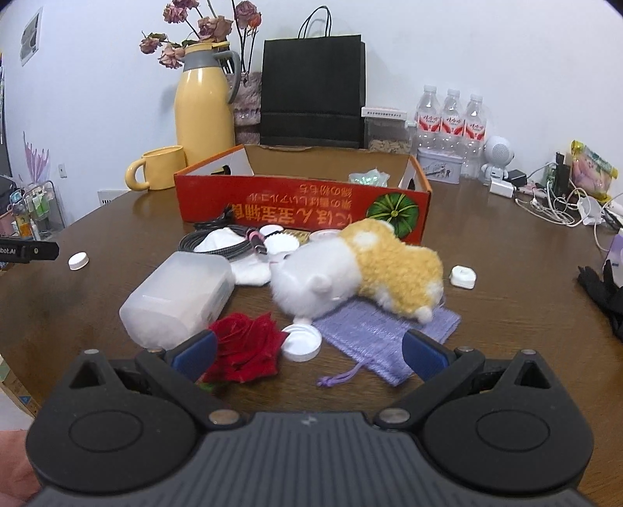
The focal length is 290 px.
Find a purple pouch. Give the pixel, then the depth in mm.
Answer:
(385,331), 212 mm

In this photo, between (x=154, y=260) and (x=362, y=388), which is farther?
(x=154, y=260)

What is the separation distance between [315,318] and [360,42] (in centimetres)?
61.1

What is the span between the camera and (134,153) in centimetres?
97.2

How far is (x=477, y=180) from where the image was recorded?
0.643 metres

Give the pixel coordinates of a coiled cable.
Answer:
(225, 244)

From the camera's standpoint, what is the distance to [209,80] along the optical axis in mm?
520

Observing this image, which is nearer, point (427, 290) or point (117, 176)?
point (427, 290)

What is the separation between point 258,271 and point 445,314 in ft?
0.558

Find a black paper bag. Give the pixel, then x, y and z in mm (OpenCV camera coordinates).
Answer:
(313,90), at (8, -405, 607)

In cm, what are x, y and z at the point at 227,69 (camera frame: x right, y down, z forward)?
(-20.8, -48.2, 59.6)

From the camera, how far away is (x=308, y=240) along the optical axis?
32.5 cm

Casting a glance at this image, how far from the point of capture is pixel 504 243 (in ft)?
1.170

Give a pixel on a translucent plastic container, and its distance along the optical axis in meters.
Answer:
(179, 296), 0.190 meters

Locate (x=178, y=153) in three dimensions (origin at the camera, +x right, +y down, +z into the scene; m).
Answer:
(-0.275, -0.225, 0.536)

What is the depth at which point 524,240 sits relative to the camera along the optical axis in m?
0.369

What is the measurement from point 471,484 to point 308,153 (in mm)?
549

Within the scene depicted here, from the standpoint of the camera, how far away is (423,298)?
0.197 m

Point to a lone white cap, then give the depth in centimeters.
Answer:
[77,261], 28.4 centimeters

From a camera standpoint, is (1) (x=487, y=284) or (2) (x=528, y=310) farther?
(1) (x=487, y=284)

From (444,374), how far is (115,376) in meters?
0.093

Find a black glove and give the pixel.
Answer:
[604,293]

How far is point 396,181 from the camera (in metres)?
0.512
